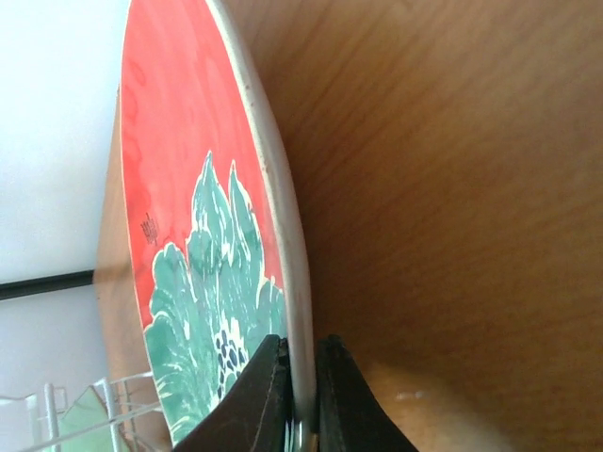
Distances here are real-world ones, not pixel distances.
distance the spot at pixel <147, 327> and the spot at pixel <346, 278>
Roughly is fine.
148 mm
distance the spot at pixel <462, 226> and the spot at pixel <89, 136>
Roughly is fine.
456 mm
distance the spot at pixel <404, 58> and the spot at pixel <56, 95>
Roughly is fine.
387 mm
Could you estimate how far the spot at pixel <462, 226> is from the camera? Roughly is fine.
70 mm
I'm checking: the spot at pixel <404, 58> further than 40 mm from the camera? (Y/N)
Y
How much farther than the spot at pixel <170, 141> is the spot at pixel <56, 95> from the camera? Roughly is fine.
181 mm
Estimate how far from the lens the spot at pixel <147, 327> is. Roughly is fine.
202 mm
